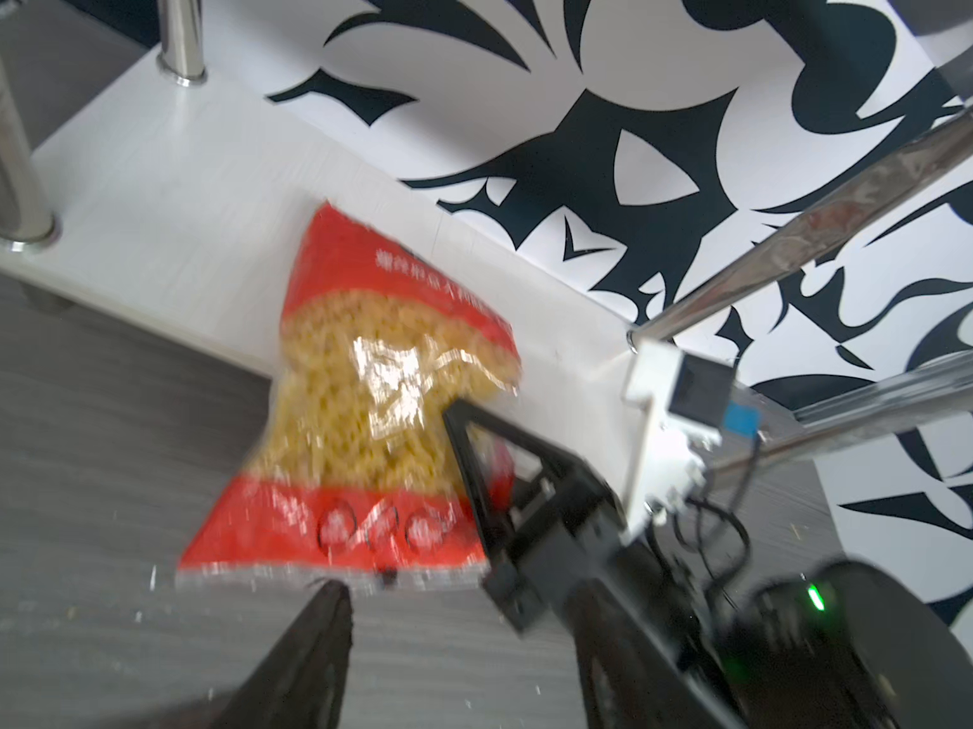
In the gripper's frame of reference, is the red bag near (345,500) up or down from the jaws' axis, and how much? 2.5 inches down.
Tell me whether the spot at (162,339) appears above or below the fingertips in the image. Above.
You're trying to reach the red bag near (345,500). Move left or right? Left.
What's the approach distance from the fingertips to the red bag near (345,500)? 3.9 inches.
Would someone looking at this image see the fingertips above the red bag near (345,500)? No.
